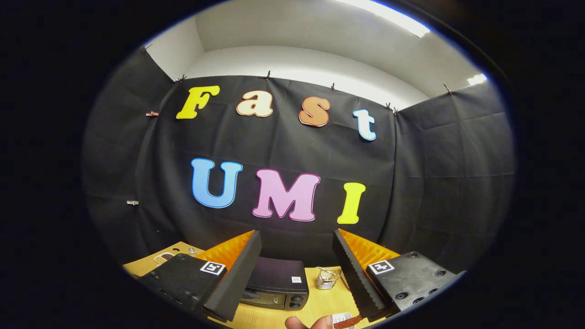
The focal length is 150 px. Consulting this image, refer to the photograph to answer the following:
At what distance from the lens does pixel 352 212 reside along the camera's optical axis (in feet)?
2.79

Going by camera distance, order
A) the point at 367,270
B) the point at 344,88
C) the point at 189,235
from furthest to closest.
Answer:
the point at 344,88, the point at 189,235, the point at 367,270

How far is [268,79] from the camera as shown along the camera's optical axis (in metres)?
0.94

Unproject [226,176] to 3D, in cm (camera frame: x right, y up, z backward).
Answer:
(-40.2, -3.9, -79.3)

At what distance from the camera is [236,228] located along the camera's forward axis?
758mm

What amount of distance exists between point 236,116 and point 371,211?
114.1 centimetres

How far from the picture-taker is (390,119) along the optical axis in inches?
41.29

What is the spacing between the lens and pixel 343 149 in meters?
0.92

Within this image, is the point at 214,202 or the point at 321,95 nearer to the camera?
the point at 214,202

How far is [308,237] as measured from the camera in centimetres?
79.2

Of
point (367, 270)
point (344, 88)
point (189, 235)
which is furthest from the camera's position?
point (344, 88)

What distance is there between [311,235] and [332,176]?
0.42m

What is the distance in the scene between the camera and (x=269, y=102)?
0.91 metres

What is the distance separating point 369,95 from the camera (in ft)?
3.76

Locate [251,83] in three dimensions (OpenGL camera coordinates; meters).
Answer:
(-0.348, 0.769, -0.923)

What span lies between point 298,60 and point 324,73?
364 mm

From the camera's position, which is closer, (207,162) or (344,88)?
(207,162)

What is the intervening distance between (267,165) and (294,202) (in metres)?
0.28

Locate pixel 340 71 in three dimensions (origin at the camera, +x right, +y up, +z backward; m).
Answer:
(0.456, 1.201, -1.192)

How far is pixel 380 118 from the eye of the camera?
103.2cm

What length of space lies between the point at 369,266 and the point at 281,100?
3.486ft

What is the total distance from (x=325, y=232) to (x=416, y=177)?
2.457ft

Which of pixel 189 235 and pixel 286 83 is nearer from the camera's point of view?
pixel 189 235
